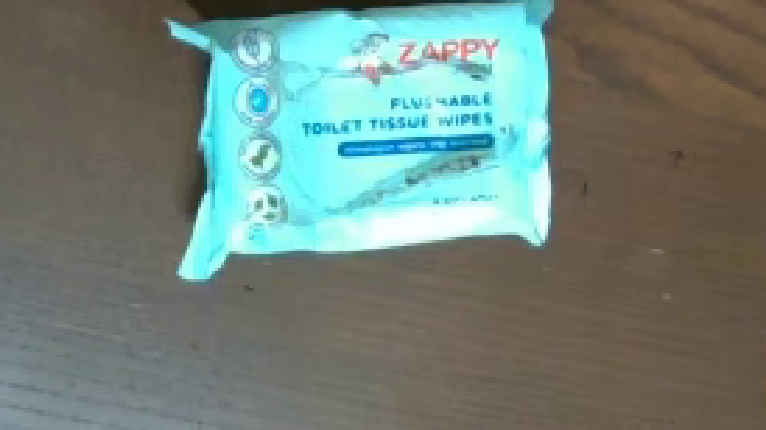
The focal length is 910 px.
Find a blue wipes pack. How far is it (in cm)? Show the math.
Pixel: (376, 141)
Endpoints: (202, 150), (547, 118)
Size in pixels = √((547 - 202)² + (150 - 118)²) = 346 px
Physical size ≈ 10.9 cm
Depth = focal length · physical size / size in pixels = 910 · 10.9 / 346 = 28.7 cm
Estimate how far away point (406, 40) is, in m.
0.272
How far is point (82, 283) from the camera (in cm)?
29.5
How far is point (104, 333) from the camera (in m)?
0.299
